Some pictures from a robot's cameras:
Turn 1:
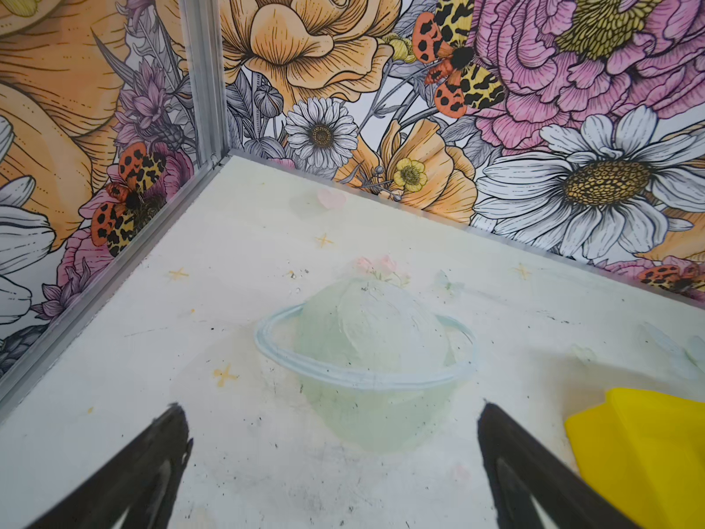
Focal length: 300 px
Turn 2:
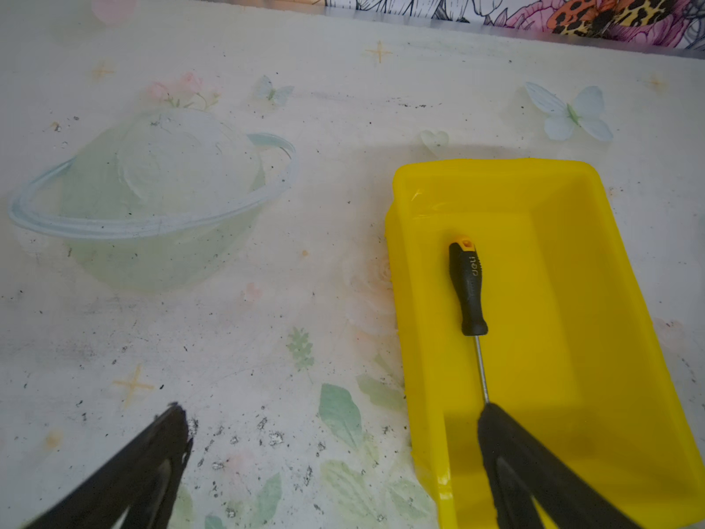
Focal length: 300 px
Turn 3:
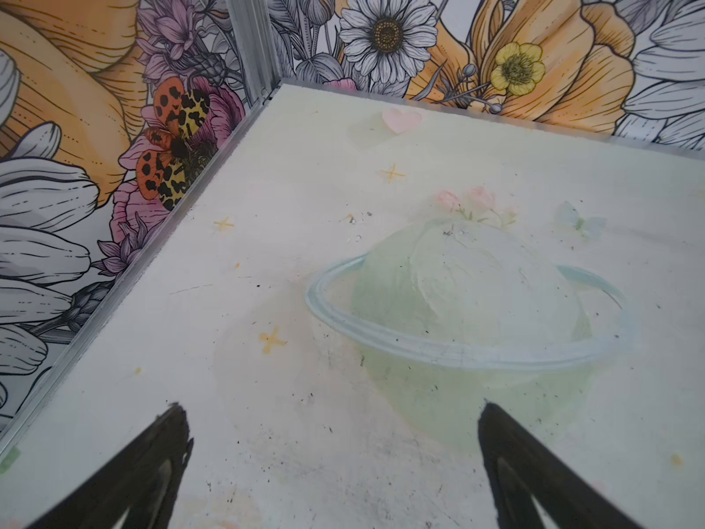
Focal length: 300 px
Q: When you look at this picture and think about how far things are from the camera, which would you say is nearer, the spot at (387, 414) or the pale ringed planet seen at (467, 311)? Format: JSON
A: {"answer": "spot at (387, 414)"}
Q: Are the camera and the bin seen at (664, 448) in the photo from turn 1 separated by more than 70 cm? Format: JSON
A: {"answer": false}
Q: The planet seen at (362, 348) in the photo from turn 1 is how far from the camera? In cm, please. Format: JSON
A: {"answer_cm": 35.2}
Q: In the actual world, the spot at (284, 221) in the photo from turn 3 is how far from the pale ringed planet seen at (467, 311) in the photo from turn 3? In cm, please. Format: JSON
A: {"answer_cm": 19.6}
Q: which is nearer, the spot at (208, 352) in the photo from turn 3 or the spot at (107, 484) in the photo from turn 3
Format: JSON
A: {"answer": "spot at (107, 484) in the photo from turn 3"}
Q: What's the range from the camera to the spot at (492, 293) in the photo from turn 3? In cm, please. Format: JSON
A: {"answer_cm": 27.3}
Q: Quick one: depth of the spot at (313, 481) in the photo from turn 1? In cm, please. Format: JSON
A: {"answer_cm": 26.5}
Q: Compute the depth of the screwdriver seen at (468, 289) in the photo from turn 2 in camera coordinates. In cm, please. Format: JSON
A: {"answer_cm": 27.3}
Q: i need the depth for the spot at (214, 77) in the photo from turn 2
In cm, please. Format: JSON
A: {"answer_cm": 33.1}
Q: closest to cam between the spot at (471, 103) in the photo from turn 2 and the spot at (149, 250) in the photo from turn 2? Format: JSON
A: {"answer": "spot at (149, 250) in the photo from turn 2"}
